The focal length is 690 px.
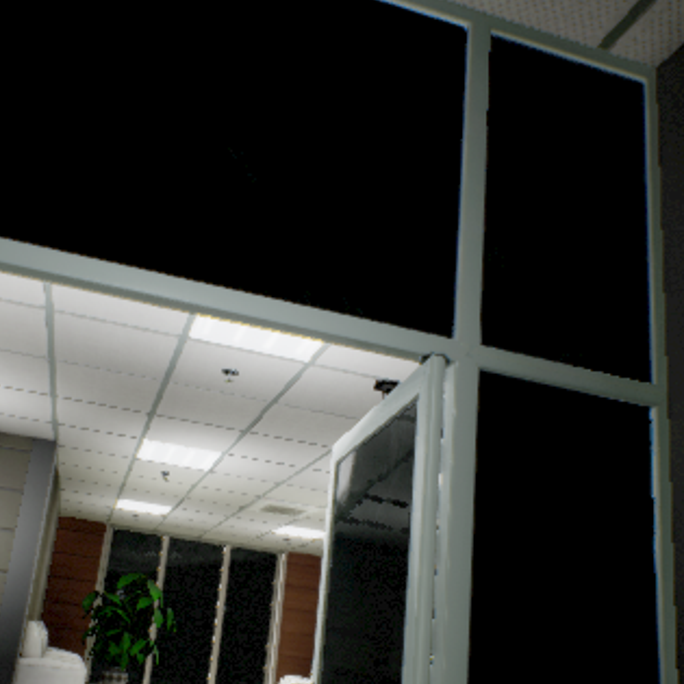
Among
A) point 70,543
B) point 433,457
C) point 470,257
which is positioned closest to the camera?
point 433,457

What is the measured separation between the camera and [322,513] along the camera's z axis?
35.5ft

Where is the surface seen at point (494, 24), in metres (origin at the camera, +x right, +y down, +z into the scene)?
(0.48, -1.04, 2.75)

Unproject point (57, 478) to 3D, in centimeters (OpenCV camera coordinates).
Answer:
(-439, 210, 998)

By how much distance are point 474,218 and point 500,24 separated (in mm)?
783

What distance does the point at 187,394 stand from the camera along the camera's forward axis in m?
6.31

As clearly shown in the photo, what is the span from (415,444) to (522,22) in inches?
62.5

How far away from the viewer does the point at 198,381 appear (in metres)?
6.00

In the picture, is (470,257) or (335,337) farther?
(470,257)

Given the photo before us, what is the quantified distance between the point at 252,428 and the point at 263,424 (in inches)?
8.4

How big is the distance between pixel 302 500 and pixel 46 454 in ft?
12.5

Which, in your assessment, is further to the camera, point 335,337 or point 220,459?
point 220,459

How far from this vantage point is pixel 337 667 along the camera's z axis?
7.83 feet

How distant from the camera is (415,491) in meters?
2.01

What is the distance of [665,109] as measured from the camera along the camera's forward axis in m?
2.85

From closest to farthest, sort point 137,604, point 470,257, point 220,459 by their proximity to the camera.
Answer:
point 470,257 → point 220,459 → point 137,604

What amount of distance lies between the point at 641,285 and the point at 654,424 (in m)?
0.49

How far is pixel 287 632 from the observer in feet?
46.6

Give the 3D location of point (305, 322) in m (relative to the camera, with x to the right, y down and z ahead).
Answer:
(-0.12, -0.04, 2.04)

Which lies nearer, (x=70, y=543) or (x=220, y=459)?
(x=220, y=459)

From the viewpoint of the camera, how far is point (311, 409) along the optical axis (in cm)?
647

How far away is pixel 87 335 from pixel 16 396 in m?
2.03

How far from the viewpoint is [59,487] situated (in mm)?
10766
